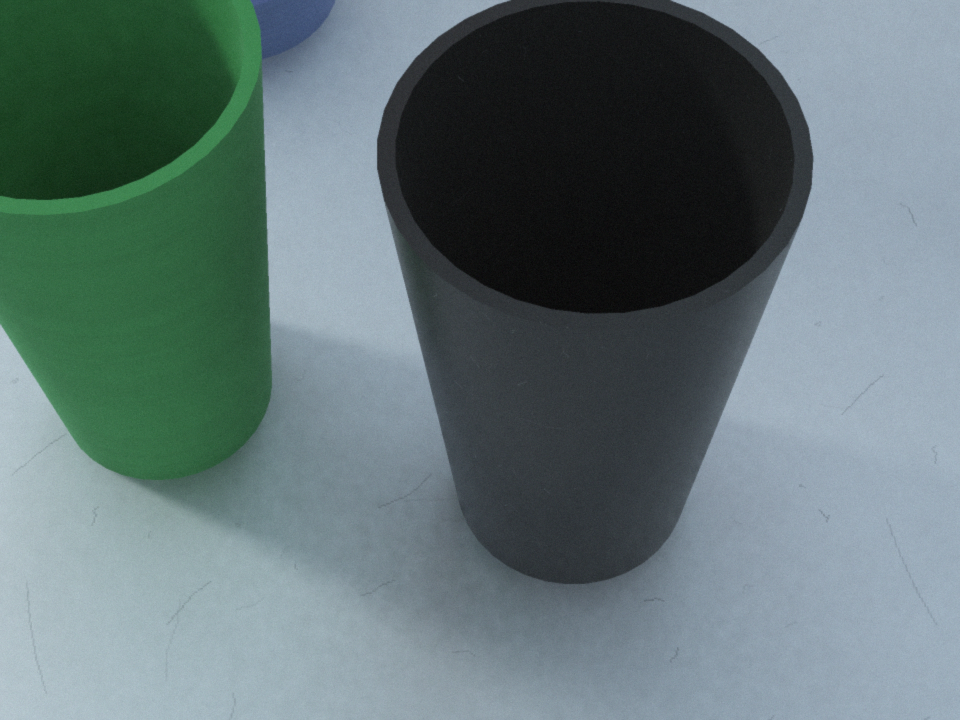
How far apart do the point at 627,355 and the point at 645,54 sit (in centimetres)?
6.3

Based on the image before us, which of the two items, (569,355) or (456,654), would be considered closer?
(569,355)

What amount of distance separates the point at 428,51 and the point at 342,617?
0.125 metres

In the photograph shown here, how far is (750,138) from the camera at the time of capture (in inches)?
11.89

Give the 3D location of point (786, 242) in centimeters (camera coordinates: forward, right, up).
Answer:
(27.3, 4.7, 1.8)

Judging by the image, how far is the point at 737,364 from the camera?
12.00 inches

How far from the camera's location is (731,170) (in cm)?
31.2

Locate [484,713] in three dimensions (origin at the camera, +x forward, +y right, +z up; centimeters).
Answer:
(35.1, 0.1, -7.0)

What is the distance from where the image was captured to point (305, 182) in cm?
42.2

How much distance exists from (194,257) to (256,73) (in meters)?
0.035

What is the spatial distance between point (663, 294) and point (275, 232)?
10.6cm

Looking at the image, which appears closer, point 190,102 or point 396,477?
point 190,102

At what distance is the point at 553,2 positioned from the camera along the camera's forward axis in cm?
30.1

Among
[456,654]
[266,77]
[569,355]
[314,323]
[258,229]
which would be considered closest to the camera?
[569,355]

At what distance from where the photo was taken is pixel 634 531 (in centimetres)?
34.5

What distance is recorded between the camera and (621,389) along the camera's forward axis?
28.4cm

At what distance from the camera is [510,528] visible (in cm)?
34.7
